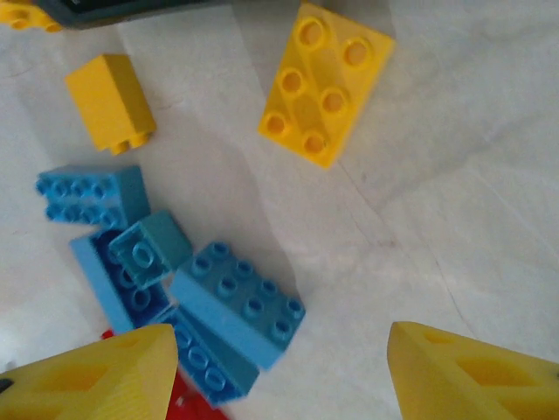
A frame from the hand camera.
TCP to the yellow brick seen at column 326, row 82 along tool axis (centimetres): 5.5
lateral correction for the yellow brick seen at column 326, row 82 (centimetres): 1.5 to the right
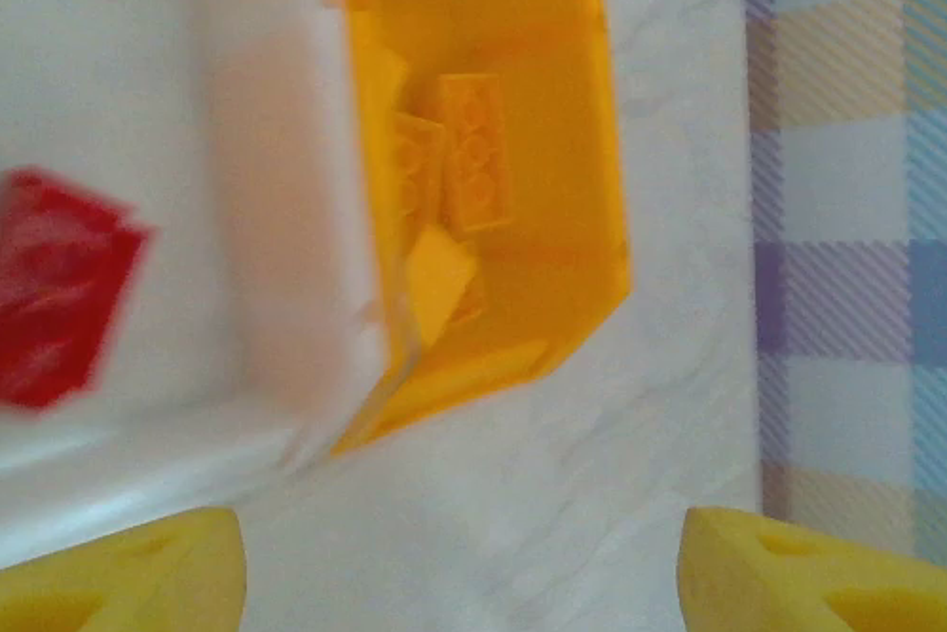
TCP to the white bin seen at column 88, row 54 along tool axis (centimetres): 17.4
lateral correction for the orange bin seen at column 555, row 35 (centimetres): 3.9 to the right
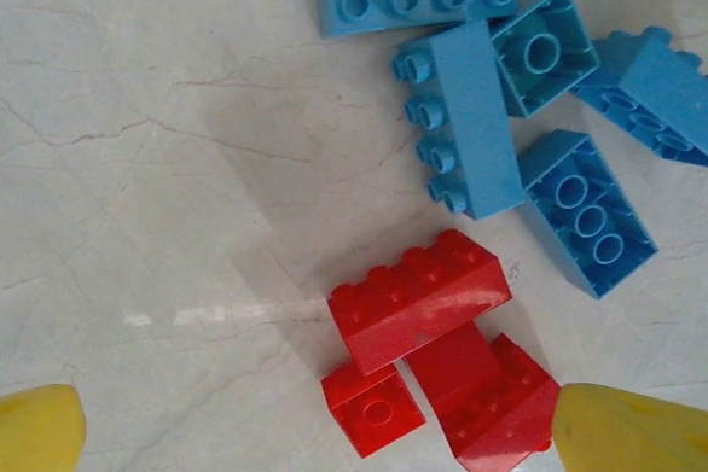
TCP to the red bricks seen at column 418, row 301 along tool axis (centimetres): 7.4
lateral correction for the red bricks seen at column 418, row 301 (centimetres): 3.7 to the right
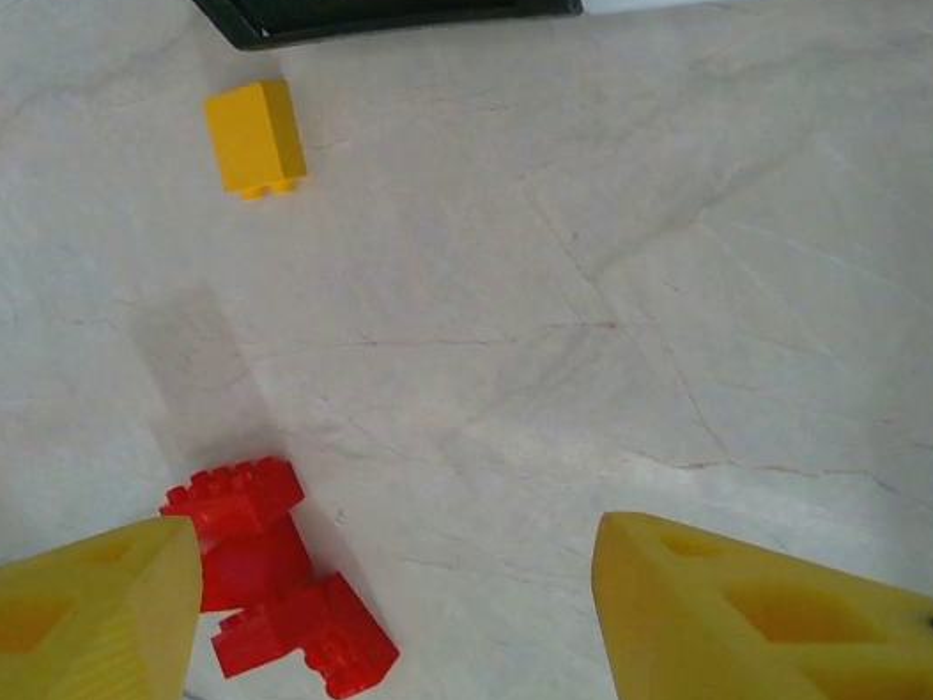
TCP to the single yellow lego seen at column 255, row 139 along tool axis (centimetres): 19.6
lateral correction for the single yellow lego seen at column 255, row 139 (centimetres): 5.1 to the left
